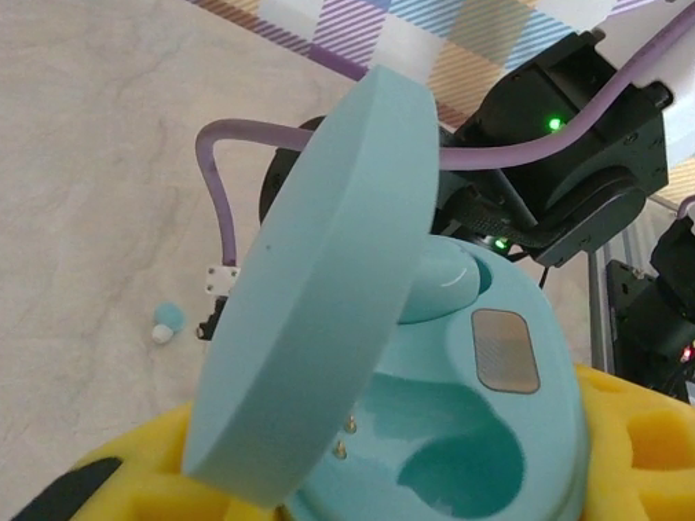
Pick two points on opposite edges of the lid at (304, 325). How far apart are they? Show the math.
Physical span ≈ 5.3 cm
Opposite edges: (231, 494), (412, 81)
Span in the image = √((412 - 231)² + (494 - 81)²) = 451 px
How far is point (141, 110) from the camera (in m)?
0.512
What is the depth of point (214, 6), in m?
0.785
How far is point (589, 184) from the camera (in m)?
0.224
